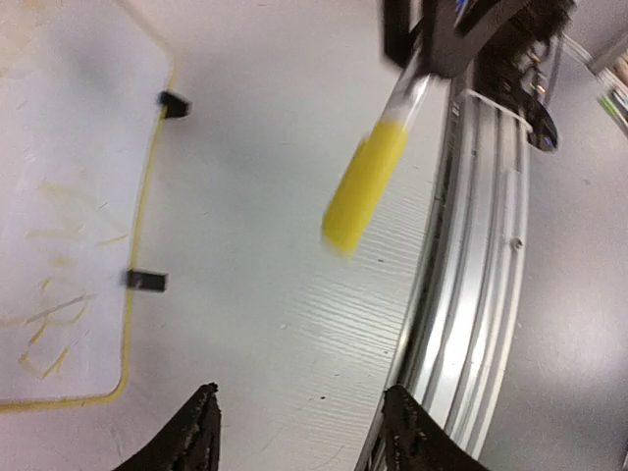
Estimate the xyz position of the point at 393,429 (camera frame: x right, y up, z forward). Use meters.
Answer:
(0.026, -0.059, 0.085)

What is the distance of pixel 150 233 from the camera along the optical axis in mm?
251

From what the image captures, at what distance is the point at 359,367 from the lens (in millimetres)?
247

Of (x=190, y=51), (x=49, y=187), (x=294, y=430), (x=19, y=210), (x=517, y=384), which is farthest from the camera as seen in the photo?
(x=190, y=51)

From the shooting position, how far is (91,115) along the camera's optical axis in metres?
0.18

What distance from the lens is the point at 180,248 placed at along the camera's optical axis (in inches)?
9.91

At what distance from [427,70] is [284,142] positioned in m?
0.22

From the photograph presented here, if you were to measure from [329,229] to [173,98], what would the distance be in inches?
9.20

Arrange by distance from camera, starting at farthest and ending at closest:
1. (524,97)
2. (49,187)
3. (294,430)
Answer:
(524,97)
(294,430)
(49,187)

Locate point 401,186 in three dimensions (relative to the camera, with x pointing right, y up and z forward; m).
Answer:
(0.088, 0.039, 0.296)

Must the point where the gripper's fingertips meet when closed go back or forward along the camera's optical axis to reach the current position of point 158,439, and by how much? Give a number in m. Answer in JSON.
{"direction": "back", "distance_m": 0.033}

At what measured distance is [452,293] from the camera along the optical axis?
0.27m

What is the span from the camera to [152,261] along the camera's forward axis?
24.6 centimetres

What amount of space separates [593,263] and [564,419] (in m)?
0.19

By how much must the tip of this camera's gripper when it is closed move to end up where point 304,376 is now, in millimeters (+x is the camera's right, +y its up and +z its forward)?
(-1, -60, 146)

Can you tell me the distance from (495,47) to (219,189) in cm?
37.4

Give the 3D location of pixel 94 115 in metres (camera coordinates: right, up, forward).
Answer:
(-0.143, 0.078, 0.187)

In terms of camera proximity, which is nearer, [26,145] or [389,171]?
[389,171]

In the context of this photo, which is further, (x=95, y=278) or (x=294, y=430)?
(x=294, y=430)

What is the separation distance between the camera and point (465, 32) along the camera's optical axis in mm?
80

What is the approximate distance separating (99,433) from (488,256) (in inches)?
14.63

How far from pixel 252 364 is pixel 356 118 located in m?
0.24

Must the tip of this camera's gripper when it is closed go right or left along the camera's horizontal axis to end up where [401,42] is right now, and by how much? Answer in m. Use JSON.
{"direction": "right", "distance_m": 0.030}

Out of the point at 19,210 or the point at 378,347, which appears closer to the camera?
the point at 19,210

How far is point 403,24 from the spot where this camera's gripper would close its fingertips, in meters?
0.12

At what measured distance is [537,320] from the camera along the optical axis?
270mm

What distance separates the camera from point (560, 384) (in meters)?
0.26
